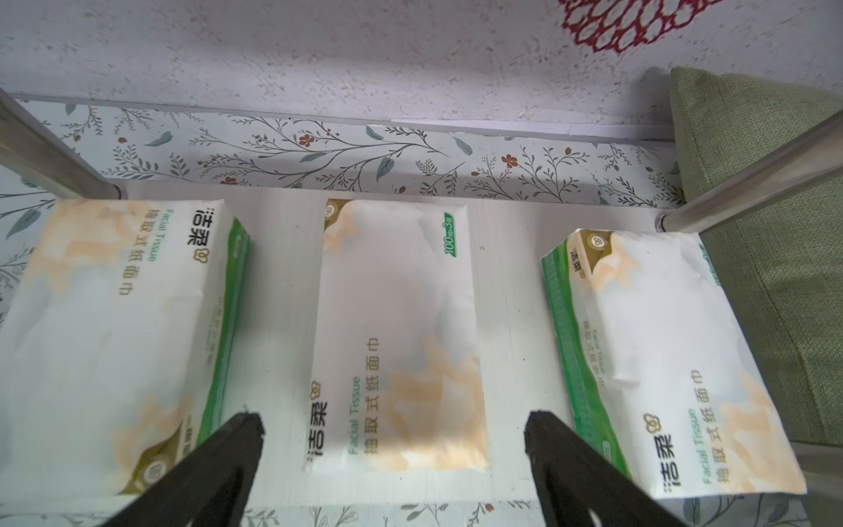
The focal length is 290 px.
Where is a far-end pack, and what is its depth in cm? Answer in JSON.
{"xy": [114, 320], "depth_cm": 13.7}
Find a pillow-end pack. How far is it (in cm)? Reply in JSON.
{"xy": [662, 356], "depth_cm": 15.0}
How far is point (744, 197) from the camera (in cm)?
20.2
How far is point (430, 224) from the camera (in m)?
0.171
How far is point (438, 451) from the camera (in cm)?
13.3
